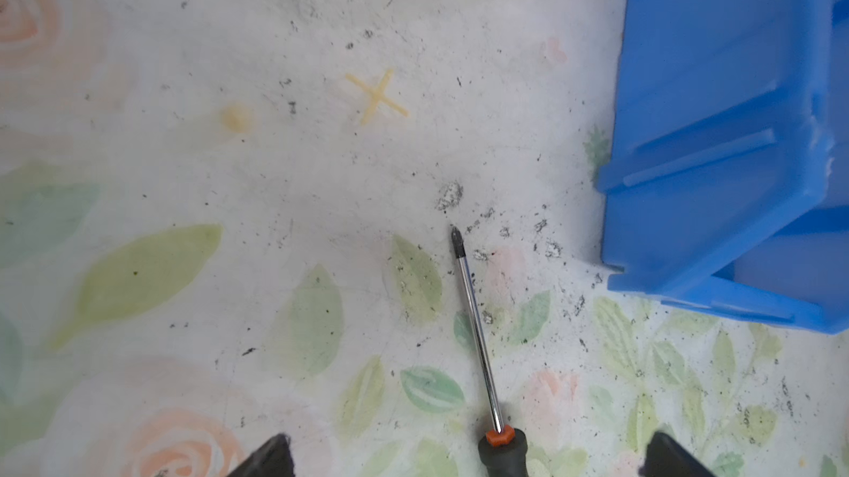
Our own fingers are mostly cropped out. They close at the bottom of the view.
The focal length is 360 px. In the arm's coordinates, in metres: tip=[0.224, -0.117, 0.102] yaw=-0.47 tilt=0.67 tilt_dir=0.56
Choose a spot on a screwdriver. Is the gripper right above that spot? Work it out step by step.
Screwdriver: pixel (486, 382)
Going straight down, the gripper lands at: (400, 383)
Error right in the image ≈ 0.045 m
Error up in the image ≈ -0.003 m
Image right, in the arm's axes = (cos(yaw), sin(yaw)) = (cos(-0.47), sin(-0.47)) = (0.892, -0.453)
Image up, in the arm's axes = (-sin(yaw), cos(yaw)) = (0.453, 0.892)
Move = error right · image right + error up · image up = 0.045 · (0.892, -0.453) + (-0.003) · (0.453, 0.892) = (0.039, -0.023) m
Goal = tip + move = (0.224, -0.117) + (0.039, -0.023) = (0.263, -0.140) m
Distance to move = √(0.039² + (-0.023)²) = 0.045 m
Lined up (within 0.02 m)? 0.045 ≥ 0.02, so no
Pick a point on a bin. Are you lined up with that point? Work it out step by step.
Bin: pixel (749, 109)
Going straight down, the gripper lands at: (400, 383)
Error right in the image ≈ 0.116 m
Error up in the image ≈ 0.108 m
Image right, in the arm's axes = (cos(yaw), sin(yaw)) = (cos(-0.47), sin(-0.47)) = (0.892, -0.453)
Image up, in the arm's axes = (-sin(yaw), cos(yaw)) = (0.453, 0.892)
Move = error right · image right + error up · image up = 0.116 · (0.892, -0.453) + 0.108 · (0.453, 0.892) = (0.152, 0.044) m
Goal = tip + move = (0.224, -0.117) + (0.152, 0.044) = (0.376, -0.073) m
Distance to move = √(0.152² + 0.044²) = 0.158 m
Lined up (within 0.02 m)? 0.158 ≥ 0.02, so no
